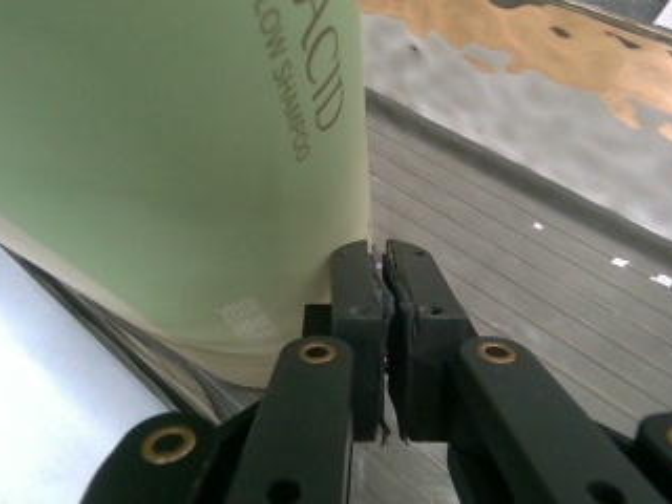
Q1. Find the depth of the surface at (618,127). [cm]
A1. 15.2

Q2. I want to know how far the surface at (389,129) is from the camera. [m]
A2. 0.212

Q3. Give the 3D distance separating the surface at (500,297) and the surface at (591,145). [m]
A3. 0.064

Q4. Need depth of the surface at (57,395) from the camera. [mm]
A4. 173

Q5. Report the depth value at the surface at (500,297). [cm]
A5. 17.2

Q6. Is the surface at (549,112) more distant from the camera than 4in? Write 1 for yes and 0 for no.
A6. 1

